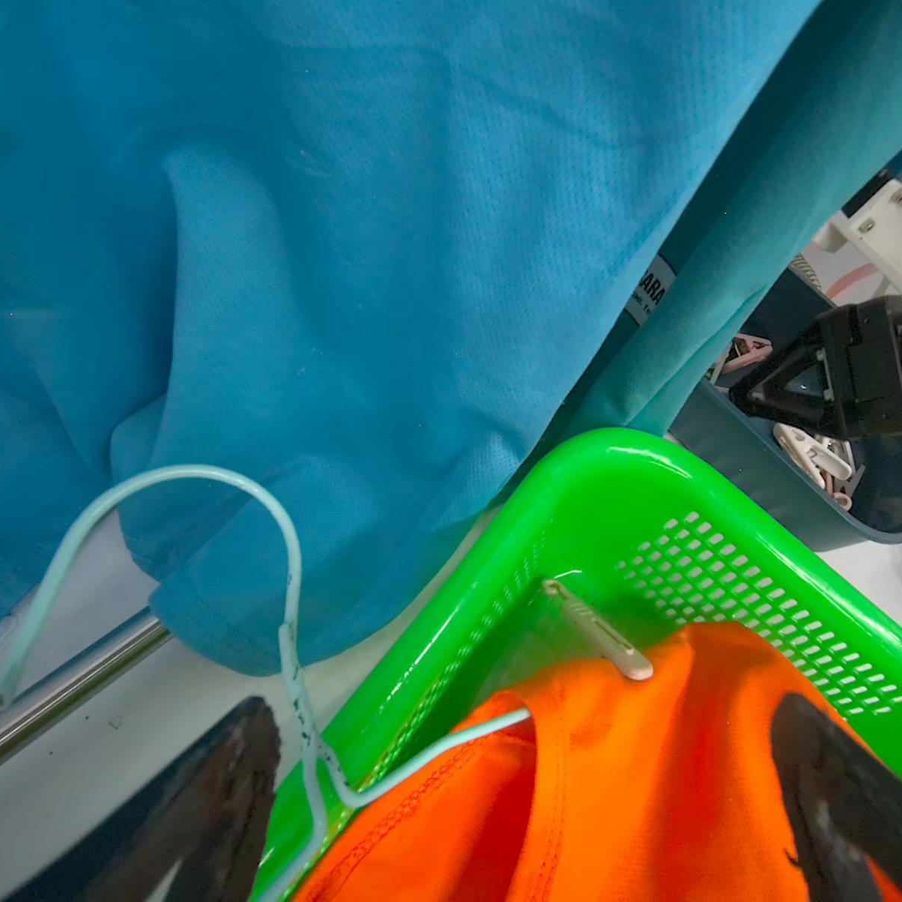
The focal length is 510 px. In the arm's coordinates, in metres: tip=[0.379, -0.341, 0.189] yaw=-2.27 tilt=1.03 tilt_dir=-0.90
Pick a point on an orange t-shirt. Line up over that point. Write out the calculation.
Orange t-shirt: at (631, 806)
Where the gripper would land: (448, 740)
Gap right in the image ~ 0.083 m
Gap up in the image ~ -0.021 m
Image right, in the arm's axes = (cos(yaw), sin(yaw)) = (cos(-2.27), sin(-2.27)) = (-0.644, -0.765)
Image up, in the arm's axes = (-sin(yaw), cos(yaw)) = (0.765, -0.644)
Move = gap right * image right + gap up * image up = 0.083 * (-0.644, -0.765) + (-0.021) * (0.765, -0.644) = (-0.070, -0.050) m
Target = tip + move = (0.379, -0.341) + (-0.070, -0.050) = (0.309, -0.391) m
Length of the move = sqrt((-0.070)**2 + (-0.050)**2) = 0.086 m
Lined up to begin with (within 0.02 m)? 0.086 >= 0.02, so no
